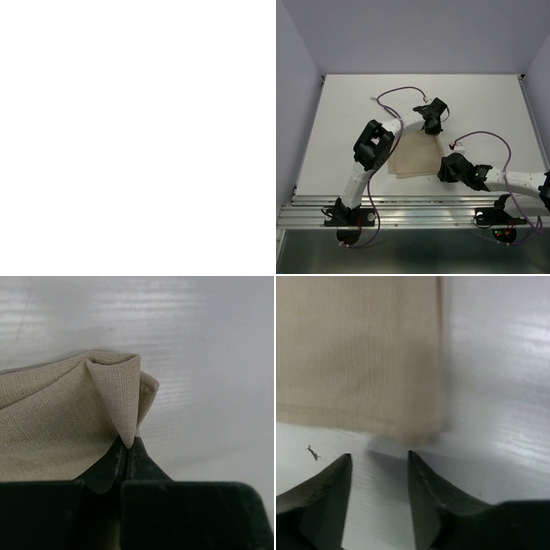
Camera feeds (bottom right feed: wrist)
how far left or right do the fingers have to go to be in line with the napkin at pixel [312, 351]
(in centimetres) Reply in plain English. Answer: The side-to-side move that centers the gripper on the napkin at pixel [312, 351] is 4.3 centimetres to the left.
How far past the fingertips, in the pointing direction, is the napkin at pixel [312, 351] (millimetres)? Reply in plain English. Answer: In the pointing direction, the distance still to close between the jaws and the napkin at pixel [312, 351] is 58 millimetres.
